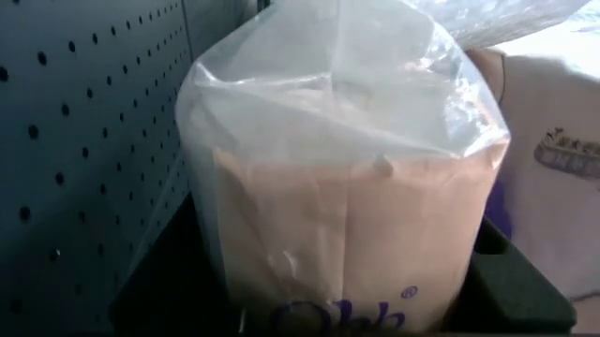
### What's the camera depth reading for pixel (71, 71)?
A. 267mm
B. 176mm
B

### Distance of pixel (52, 30) relative to pixel (80, 166)?
A. 223mm
B. 73mm
C. 42mm
D. 128mm
B

### So how far away from us is pixel (71, 157) in this picture?
A. 350mm
B. 711mm
C. 84mm
D. 172mm
D

### Report the point-to-point distance between pixel (48, 102) and pixel (71, 71).
A. 45mm
B. 30mm
B

### Distance between pixel (15, 86) and pixel (71, 157) please
A. 26mm
B. 79mm
C. 46mm
C

### how much further back is pixel (80, 166) compared to pixel (15, 86)
A. 41mm
B. 24mm
A

